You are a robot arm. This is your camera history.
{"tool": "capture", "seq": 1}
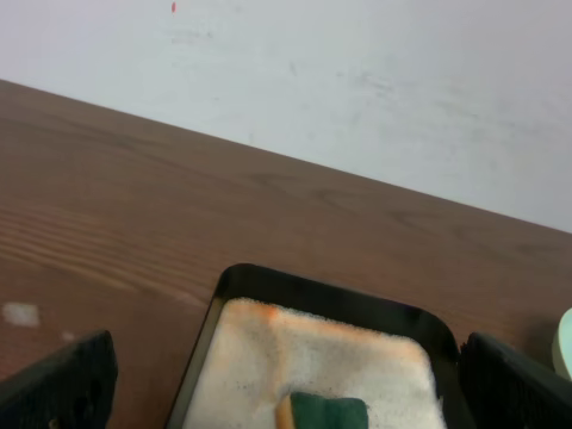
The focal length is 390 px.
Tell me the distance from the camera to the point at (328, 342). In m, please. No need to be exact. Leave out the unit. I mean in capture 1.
0.30
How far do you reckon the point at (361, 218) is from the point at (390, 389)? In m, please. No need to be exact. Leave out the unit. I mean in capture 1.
0.24
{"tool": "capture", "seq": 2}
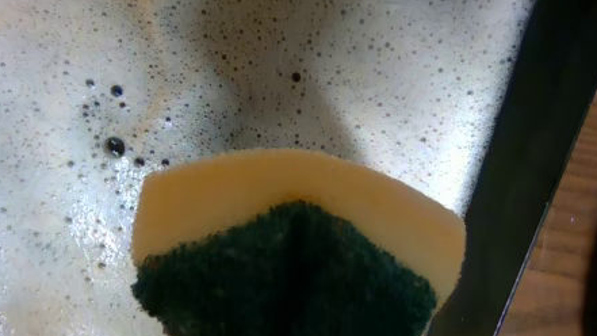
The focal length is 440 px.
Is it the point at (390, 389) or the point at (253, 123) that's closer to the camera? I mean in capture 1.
point at (390, 389)
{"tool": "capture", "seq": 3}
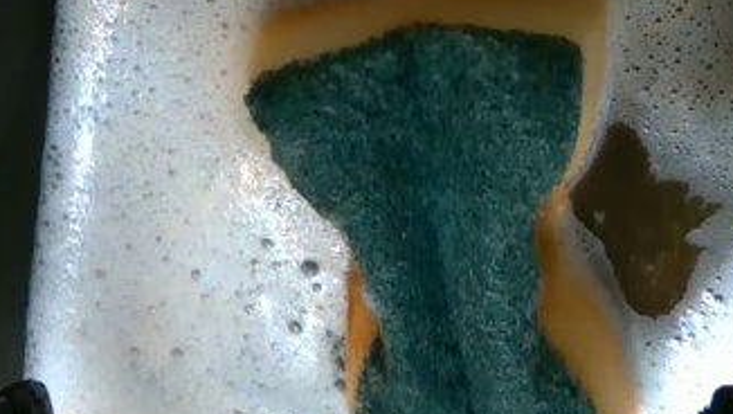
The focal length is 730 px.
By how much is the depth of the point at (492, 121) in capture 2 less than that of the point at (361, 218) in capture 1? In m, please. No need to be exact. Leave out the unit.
0.34
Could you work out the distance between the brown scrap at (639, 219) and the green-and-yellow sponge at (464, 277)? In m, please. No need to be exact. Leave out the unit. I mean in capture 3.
0.05
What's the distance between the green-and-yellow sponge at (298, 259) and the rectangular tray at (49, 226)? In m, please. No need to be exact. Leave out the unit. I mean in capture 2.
0.12
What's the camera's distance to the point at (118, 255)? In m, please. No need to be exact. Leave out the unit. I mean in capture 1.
0.33
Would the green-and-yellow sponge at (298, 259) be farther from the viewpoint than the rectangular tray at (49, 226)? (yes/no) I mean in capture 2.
no
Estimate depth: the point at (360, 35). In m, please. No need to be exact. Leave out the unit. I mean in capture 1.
0.49
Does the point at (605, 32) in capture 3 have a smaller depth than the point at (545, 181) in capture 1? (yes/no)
yes
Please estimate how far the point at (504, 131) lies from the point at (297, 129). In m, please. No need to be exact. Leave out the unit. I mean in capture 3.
0.03
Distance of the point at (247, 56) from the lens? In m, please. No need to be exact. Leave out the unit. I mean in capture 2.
0.14
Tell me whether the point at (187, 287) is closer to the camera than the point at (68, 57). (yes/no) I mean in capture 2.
yes
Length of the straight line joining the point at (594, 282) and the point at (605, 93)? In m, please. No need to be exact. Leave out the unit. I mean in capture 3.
0.04
